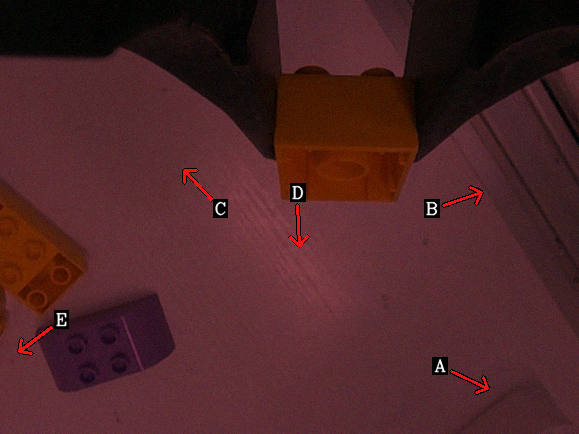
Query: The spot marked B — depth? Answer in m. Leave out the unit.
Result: 0.297
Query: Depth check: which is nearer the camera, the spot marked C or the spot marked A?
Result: spot marked C
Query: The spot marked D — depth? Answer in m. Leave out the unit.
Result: 0.291
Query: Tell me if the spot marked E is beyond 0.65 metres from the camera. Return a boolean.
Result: false
